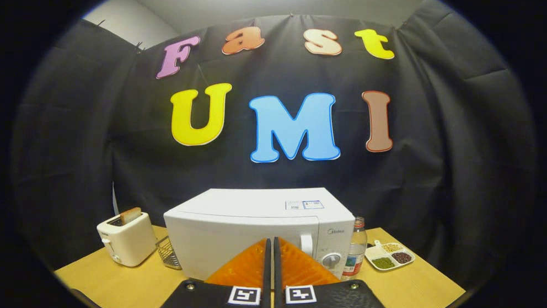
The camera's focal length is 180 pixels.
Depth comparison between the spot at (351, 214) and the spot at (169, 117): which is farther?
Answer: the spot at (169, 117)
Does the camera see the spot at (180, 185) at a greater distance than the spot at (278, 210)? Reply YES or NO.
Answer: YES
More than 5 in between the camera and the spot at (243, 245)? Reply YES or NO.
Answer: YES
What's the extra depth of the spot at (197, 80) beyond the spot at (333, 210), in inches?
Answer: 16.7 in
